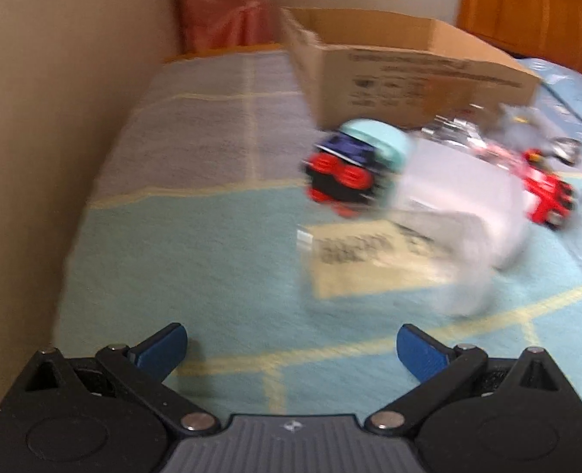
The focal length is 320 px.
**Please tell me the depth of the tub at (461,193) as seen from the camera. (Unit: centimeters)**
Around 16.4 cm

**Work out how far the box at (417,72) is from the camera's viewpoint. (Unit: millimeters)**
Around 230 mm

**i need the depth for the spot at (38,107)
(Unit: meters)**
Around 0.221 m

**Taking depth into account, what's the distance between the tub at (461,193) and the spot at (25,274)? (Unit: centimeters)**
Around 33.2 cm

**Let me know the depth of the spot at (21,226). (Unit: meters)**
Around 0.206 m

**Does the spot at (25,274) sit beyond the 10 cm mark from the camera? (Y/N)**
Y

